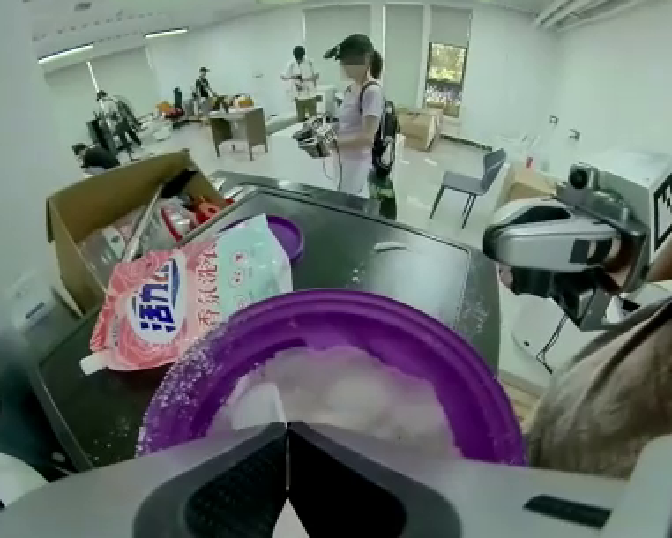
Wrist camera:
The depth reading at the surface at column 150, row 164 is 29.0 inches.
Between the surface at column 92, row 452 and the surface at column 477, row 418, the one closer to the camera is the surface at column 477, row 418.
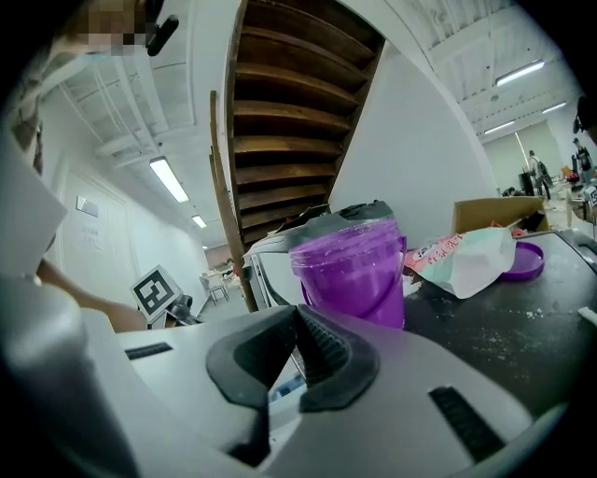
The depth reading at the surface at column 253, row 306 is 57.2 inches.
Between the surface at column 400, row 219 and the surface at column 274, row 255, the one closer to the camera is the surface at column 274, row 255.
